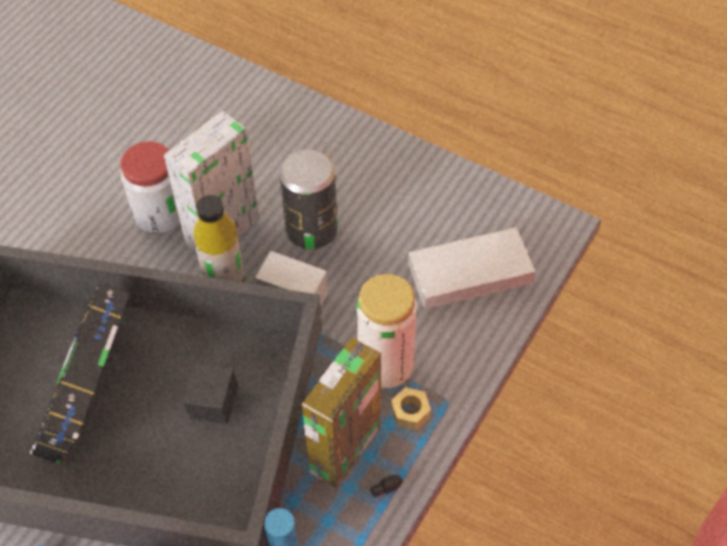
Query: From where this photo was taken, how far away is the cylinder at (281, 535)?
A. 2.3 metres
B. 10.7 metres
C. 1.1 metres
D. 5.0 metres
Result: C
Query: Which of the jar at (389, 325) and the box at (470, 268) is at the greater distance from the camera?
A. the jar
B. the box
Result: B
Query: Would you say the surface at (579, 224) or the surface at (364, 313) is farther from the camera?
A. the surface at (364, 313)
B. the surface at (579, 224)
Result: B
